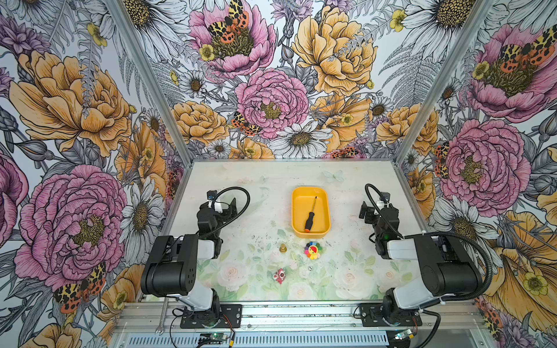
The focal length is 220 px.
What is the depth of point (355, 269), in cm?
85.8
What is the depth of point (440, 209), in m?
0.950
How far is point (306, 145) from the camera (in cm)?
120.3
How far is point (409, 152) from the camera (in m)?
1.183
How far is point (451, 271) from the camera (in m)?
0.460
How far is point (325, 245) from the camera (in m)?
0.923
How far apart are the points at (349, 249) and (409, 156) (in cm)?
64.2
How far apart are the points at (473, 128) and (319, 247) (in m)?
0.714
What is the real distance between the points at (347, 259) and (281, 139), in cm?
66.6
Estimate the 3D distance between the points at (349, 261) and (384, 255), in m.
0.196
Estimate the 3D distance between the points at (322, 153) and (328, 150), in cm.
3.9
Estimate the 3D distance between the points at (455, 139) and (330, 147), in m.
0.543
